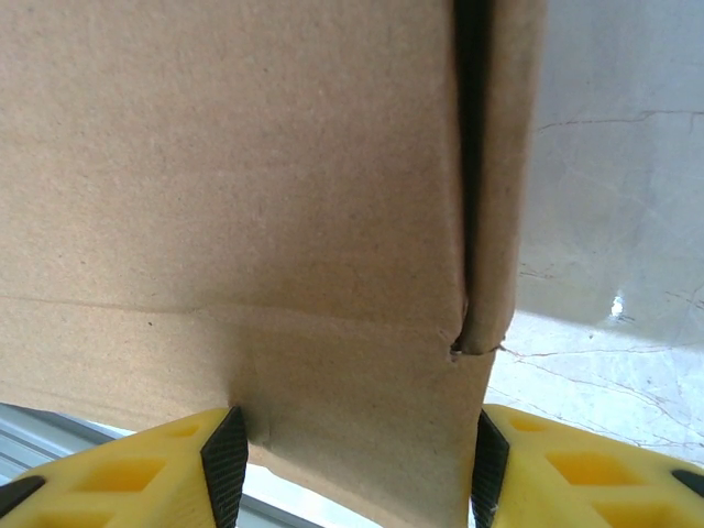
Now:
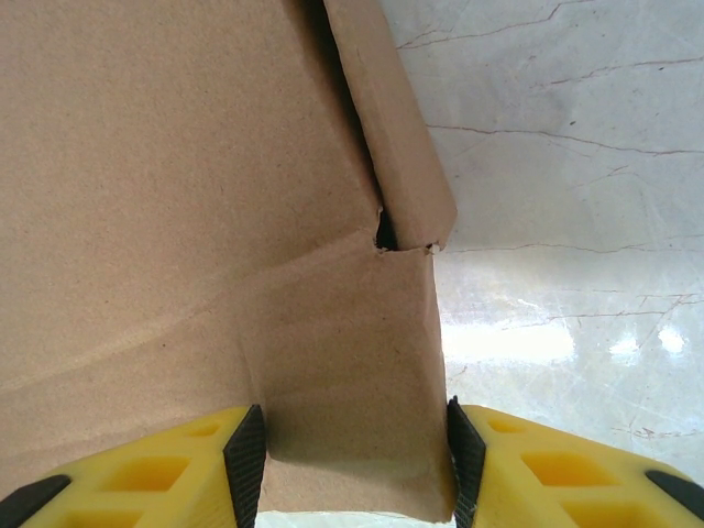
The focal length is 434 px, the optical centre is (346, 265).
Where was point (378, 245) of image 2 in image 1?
moved
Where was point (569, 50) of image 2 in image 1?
out of view
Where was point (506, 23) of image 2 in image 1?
out of view
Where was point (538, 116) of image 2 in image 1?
out of view
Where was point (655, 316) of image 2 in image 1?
out of view
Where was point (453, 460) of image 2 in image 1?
on the gripper
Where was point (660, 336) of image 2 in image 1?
out of view
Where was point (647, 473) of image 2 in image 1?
on the gripper
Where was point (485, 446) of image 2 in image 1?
on the gripper
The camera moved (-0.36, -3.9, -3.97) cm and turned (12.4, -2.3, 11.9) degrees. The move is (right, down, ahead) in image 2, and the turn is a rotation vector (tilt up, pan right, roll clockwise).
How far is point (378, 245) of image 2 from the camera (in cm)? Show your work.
Match in image 1: it moved, so can't triangulate
Estimated depth ≈ 9.2 cm
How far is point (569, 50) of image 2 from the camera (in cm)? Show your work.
Match in image 1: out of view, so can't triangulate
Estimated depth ≈ 10.5 cm
